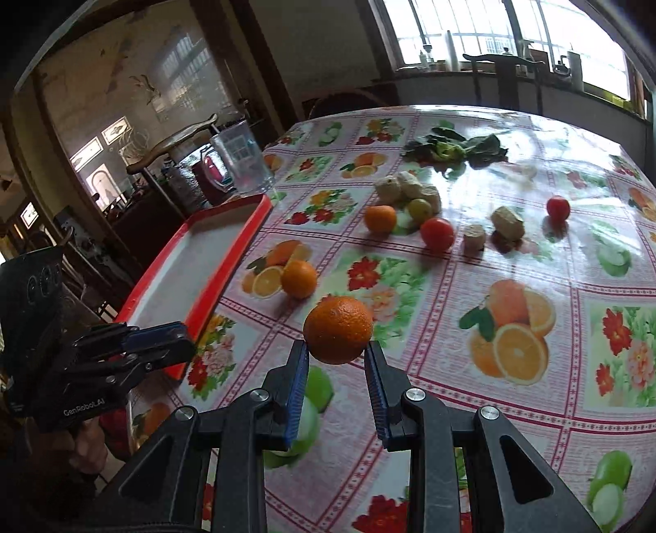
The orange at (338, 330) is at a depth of 112 millimetres.
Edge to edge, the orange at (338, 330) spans 32 millimetres.
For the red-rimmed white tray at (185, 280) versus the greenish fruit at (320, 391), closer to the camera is the greenish fruit.
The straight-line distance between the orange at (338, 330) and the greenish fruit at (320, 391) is 84 millimetres.
